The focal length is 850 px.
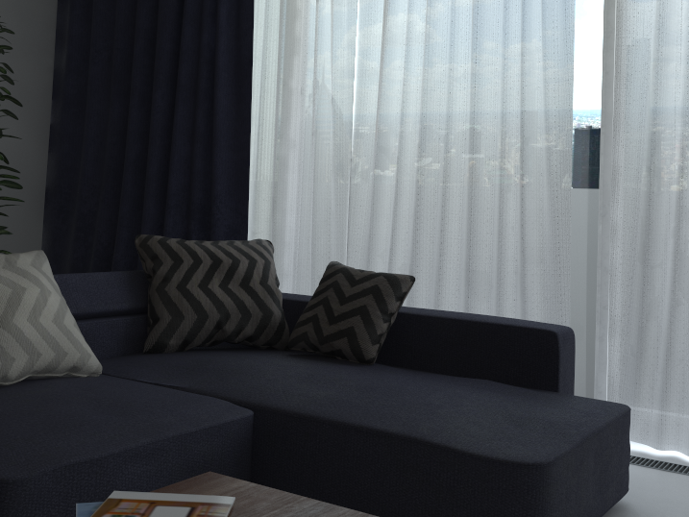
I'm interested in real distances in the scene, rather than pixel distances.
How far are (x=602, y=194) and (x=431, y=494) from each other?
5.80 feet

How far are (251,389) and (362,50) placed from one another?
2024 mm

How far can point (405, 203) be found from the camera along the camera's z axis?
399cm

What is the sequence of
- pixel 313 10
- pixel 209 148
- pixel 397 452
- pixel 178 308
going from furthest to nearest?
pixel 209 148 > pixel 313 10 > pixel 178 308 > pixel 397 452

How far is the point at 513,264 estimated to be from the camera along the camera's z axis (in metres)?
3.70

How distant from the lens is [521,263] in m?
3.62

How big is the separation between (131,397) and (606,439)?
1369mm

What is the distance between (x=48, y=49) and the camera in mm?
5202

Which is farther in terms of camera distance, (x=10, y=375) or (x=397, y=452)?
(x=10, y=375)

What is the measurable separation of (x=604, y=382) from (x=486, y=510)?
5.17 feet

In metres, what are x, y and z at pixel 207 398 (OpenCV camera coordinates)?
(-0.41, 0.41, 2.59)

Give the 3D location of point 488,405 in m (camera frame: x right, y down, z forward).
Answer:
(0.43, 0.43, 2.57)

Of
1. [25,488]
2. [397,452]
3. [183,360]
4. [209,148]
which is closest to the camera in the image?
[25,488]

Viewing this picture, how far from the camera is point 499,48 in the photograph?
12.2 feet

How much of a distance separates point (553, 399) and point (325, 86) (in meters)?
2.11

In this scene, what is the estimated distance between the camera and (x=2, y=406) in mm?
2313

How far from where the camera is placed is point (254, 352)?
332cm

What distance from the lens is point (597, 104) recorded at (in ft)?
11.7

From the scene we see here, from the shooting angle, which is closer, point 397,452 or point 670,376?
point 397,452

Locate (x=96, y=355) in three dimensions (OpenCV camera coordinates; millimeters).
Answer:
(-885, 340, 3123)

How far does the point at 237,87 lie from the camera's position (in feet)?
14.6

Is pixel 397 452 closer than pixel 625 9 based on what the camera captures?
Yes

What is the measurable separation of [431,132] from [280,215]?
95cm
